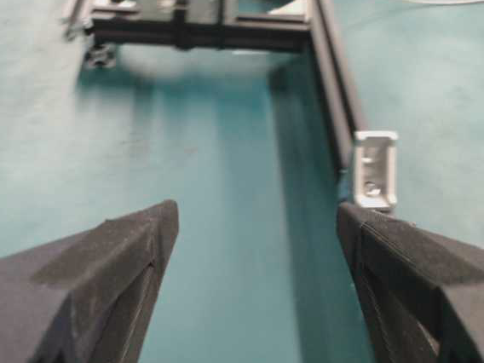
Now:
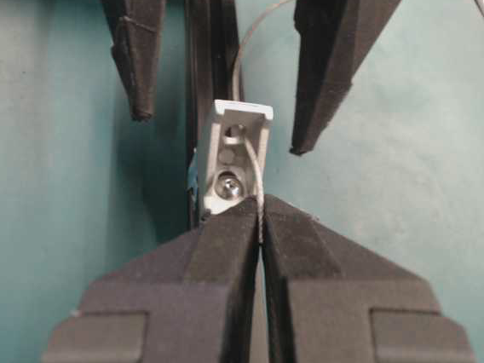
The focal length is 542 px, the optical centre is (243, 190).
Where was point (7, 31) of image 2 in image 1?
[198, 119]
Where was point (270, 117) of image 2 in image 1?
[394, 138]
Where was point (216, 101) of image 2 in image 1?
[357, 133]
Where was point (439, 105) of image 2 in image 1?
out of view
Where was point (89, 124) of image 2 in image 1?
[263, 171]
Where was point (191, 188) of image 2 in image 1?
[343, 197]
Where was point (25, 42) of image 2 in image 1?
[211, 124]
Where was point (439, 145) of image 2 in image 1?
out of view
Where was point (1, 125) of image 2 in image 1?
[207, 177]
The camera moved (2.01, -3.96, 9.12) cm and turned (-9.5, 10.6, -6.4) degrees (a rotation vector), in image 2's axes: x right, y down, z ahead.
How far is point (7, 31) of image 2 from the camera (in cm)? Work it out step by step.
Match in image 1: (198, 119)
Lens distortion: small
Without the rotation = (198, 119) rotated by (9.5, -10.6, 6.4) degrees = (105, 10)
Shift in x = 105 - 7 = 98 px
Pixels from centre = 105 - 243 = -138 px
Depth = (focal length · move right - pixels from centre · move ahead) / shift = (542 · 2.01 - (-138) · 9.12) / 98 = (1089.42 - (-1258.56)) / 98 = 2347.98 / 98 = 24.0 cm
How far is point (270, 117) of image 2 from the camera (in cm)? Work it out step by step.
Match in image 1: (394, 138)
Lens distortion: small
Without the rotation = (394, 138) rotated by (9.5, -10.6, 6.4) degrees = (302, 60)
Shift in y = 60 - 117 = -57 px
Pixels from centre = 60 - 190 = -130 px
Depth = (focal length · move down - pixels from centre · move ahead) / shift = (542 · (-3.96) - (-130) · 9.12) / (-57) = (-2146.32 - (-1185.6)) / (-57) = -960.72 / (-57) = 16.9 cm
